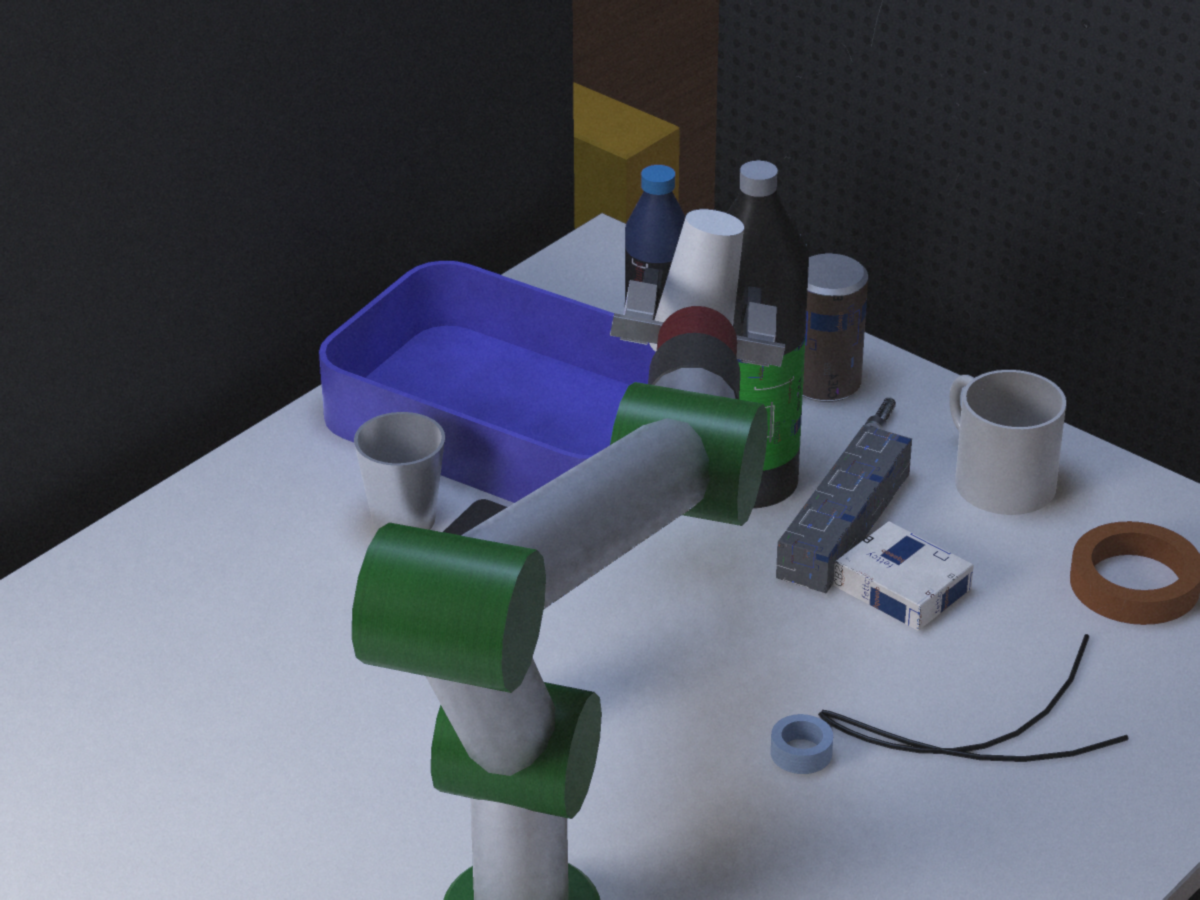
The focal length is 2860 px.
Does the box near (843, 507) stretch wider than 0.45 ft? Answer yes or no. No.
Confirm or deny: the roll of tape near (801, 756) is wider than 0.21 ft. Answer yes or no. No.
